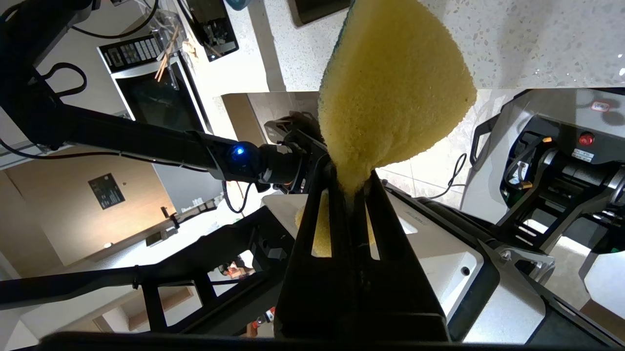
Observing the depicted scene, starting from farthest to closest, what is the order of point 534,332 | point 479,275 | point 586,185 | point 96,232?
point 96,232 > point 586,185 > point 479,275 > point 534,332

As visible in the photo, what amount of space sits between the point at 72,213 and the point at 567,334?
360.9 centimetres

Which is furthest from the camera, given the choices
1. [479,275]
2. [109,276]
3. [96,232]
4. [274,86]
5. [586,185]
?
[96,232]

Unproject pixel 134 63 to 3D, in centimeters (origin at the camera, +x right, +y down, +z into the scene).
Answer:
(-70.1, -42.8, 123.5)

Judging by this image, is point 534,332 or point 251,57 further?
point 251,57

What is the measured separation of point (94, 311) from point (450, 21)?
3708 millimetres

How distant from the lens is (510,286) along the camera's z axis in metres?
0.354

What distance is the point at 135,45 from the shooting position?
4.008 feet

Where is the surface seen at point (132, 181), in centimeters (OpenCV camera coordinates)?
(-178.1, 8.6, 310.1)

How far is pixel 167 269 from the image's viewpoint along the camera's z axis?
0.310m

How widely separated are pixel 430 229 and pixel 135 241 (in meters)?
3.470

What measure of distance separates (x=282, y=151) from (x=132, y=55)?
3.076ft

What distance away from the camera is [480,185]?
1056mm

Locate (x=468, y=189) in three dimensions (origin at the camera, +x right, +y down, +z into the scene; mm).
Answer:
(546, 60, 1106)

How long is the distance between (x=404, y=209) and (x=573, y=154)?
0.619 meters

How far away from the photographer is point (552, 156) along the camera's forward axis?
0.859 m

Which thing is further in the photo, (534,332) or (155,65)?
(155,65)

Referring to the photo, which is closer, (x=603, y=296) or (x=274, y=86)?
(x=274, y=86)

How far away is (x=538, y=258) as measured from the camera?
65.3cm

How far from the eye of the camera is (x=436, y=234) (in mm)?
421

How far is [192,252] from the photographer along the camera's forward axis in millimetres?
318

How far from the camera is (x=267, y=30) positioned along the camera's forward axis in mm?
575

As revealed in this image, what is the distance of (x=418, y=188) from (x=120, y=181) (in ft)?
9.170
